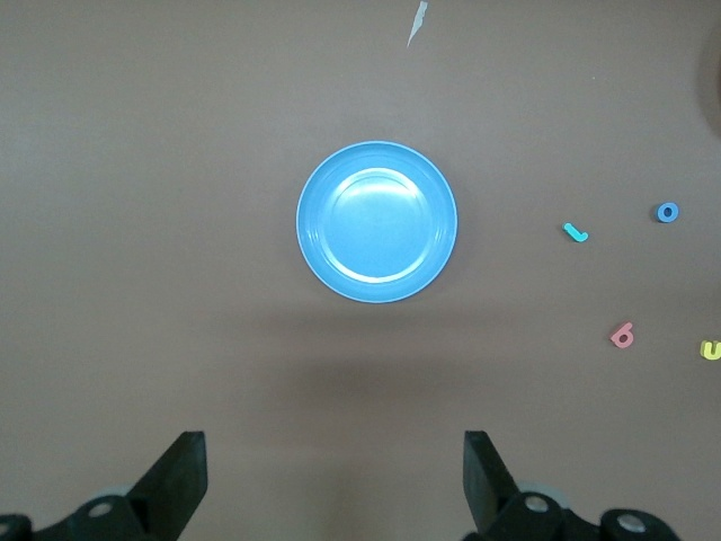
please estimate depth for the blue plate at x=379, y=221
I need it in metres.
around 0.553 metres
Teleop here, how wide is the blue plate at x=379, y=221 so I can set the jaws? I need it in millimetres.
around 198 millimetres
